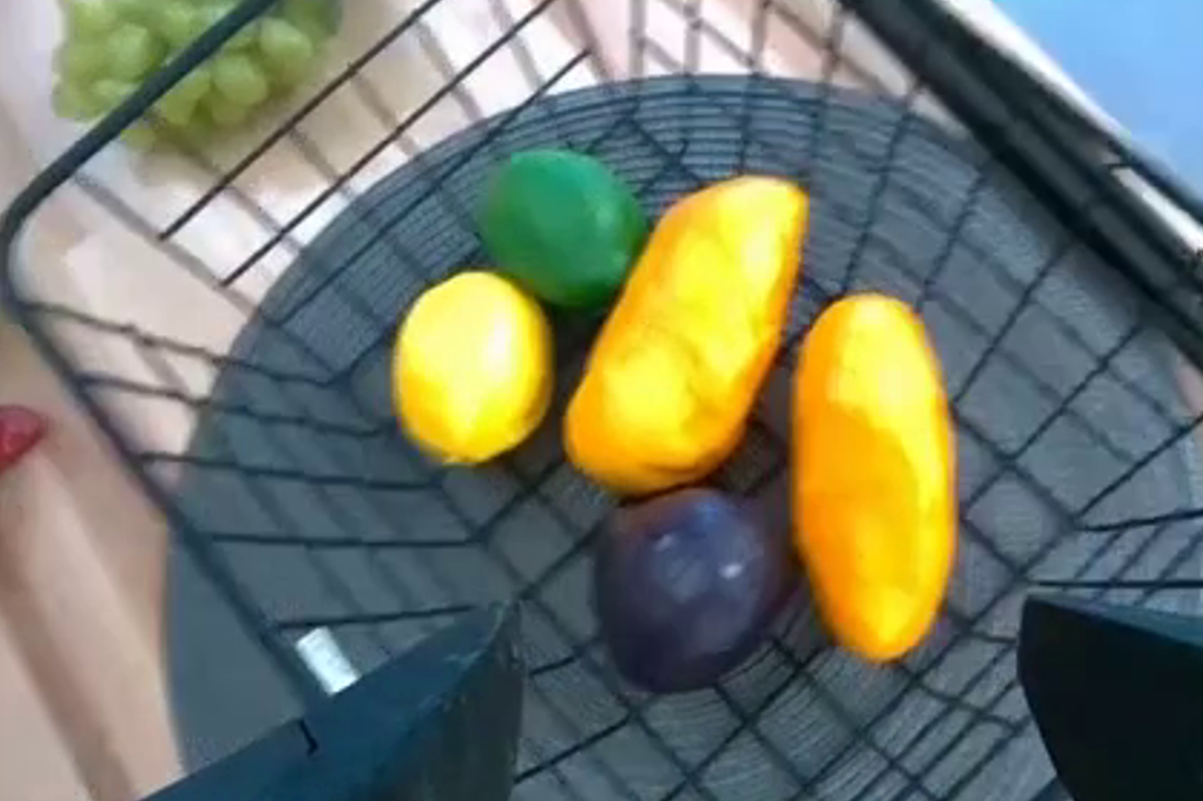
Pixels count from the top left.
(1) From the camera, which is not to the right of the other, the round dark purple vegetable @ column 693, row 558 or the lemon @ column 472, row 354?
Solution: the lemon
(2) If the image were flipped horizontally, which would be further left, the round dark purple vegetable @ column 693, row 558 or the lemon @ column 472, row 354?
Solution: the round dark purple vegetable
